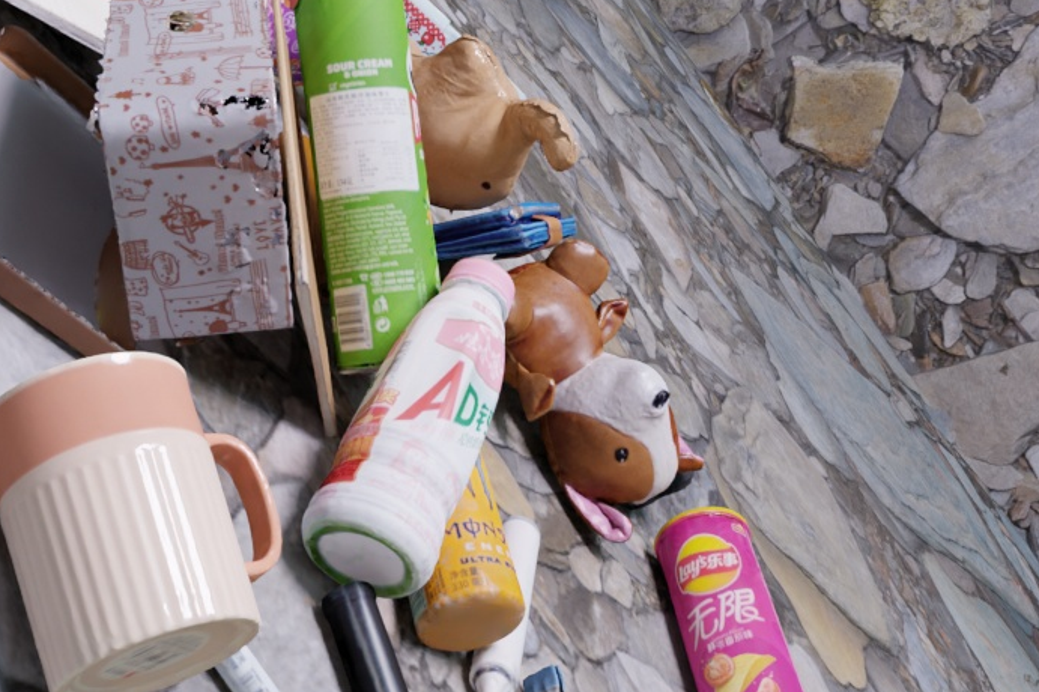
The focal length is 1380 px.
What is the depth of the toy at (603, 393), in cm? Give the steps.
Opposite edges: (527, 263), (647, 504)
True size ≈ 19.0 cm
Size in the image = √((647 − 527)² + (504 − 263)²) = 269 px
Depth = focal length × true size ÷ size in the image = 1380 × 19.0 ÷ 269 = 97.5 cm
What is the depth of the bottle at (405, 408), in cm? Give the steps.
Opposite edges: (499, 265), (341, 583)
True size ≈ 18.7 cm
Size in the image = √((499 − 341)² + (583 − 265)²) = 355 px
Depth = focal length × true size ÷ size in the image = 1380 × 18.7 ÷ 355 = 72.7 cm
